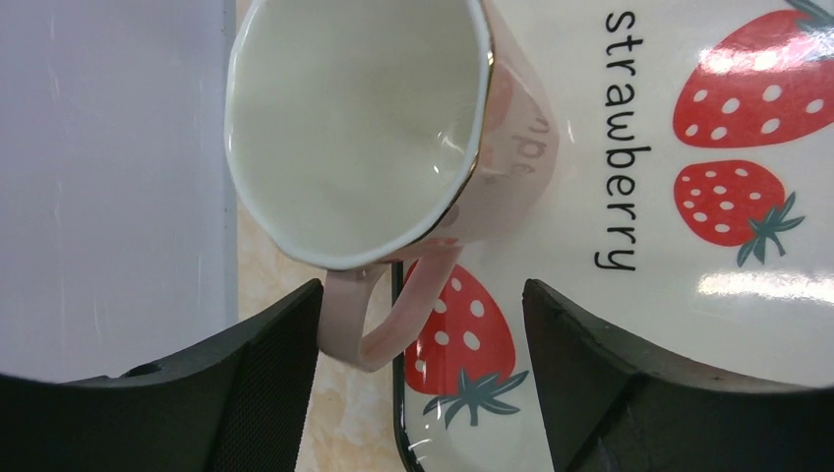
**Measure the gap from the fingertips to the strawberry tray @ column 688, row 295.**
0.106 meters.

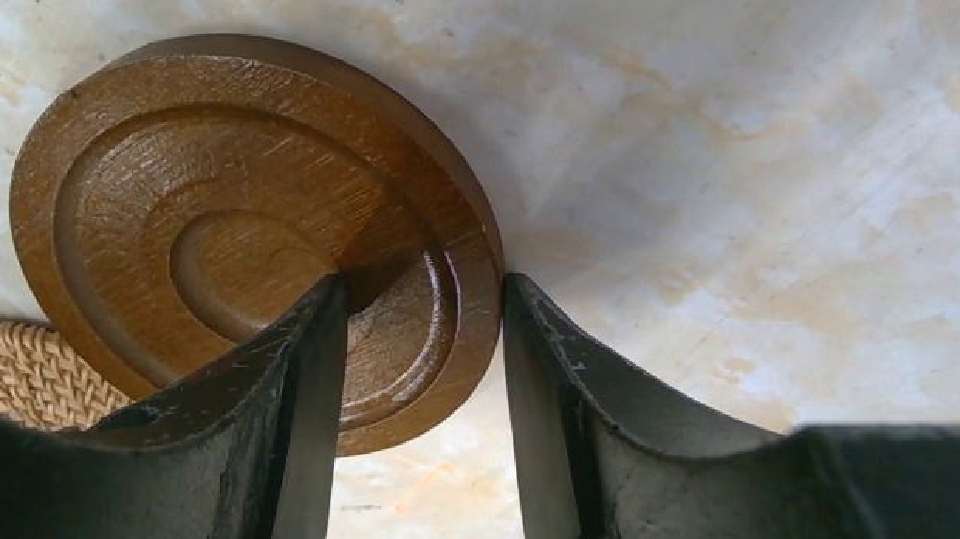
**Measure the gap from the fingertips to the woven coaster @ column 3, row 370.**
0.124 meters.

